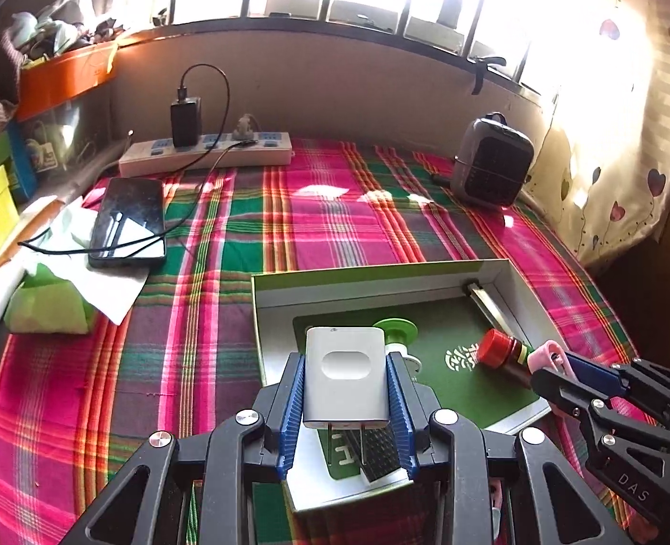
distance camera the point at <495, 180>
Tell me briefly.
About 0.376 meters from the camera.
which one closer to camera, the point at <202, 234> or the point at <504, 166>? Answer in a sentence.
It's the point at <202, 234>.
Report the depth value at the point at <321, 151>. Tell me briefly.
Depth: 0.450 meters.
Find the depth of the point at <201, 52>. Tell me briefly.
About 0.371 meters.
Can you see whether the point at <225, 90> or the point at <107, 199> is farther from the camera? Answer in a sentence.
That's the point at <225, 90>.
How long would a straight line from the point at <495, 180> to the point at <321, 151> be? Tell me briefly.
About 0.276 meters.
